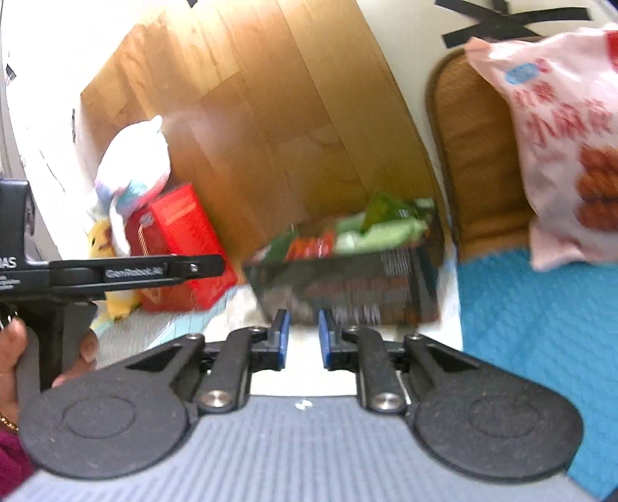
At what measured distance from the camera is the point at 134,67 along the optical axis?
37.8 cm

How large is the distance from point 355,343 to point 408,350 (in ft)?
0.069

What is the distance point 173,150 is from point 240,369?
0.461 metres

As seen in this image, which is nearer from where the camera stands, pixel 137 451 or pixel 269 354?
pixel 137 451

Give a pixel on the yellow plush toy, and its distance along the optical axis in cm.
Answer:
(103, 247), 47.2 cm

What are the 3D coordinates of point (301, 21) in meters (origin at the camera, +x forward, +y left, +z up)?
(0.254, 0.000, 0.259)

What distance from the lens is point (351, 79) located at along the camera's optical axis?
271 mm

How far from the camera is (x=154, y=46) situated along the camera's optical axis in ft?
1.123

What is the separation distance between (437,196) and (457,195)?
0.025 metres

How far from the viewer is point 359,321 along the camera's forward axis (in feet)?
0.838

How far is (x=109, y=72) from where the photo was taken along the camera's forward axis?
0.399 metres

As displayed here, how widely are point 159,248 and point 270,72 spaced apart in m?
0.294

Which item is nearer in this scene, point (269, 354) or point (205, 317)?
point (269, 354)

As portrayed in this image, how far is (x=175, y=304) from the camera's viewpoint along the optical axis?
0.448 m

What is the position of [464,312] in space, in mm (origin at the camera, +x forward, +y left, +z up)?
(204, -133, -53)

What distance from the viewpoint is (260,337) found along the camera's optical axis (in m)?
0.097

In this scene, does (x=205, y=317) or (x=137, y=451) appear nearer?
(x=137, y=451)

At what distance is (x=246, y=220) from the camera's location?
442 mm
